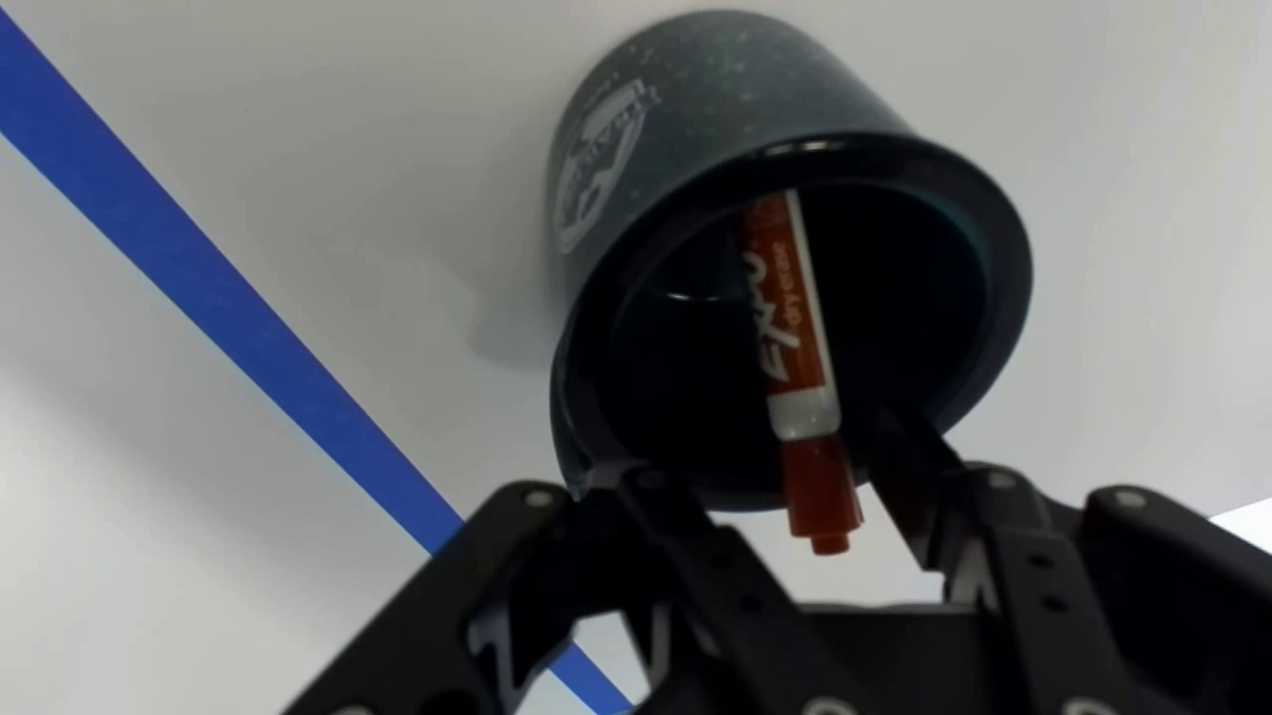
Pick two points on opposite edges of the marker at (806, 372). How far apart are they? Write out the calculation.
Real size ≈ 1.6 cm
Endpoints: (765, 381), (832, 368)
Size in pixels = √((832 − 765)² + (381 − 368)²) = 68 px
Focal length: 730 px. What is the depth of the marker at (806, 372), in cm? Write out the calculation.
Depth = focal length × real size / size in pixels = 730 × 1.6 / 68 = 17.2 cm
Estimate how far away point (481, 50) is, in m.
0.19
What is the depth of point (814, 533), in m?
0.17
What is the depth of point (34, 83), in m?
0.17
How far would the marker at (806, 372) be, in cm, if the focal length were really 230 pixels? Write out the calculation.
Depth = focal length × real size / size in pixels = 230 × 1.6 / 68 = 5.4 cm
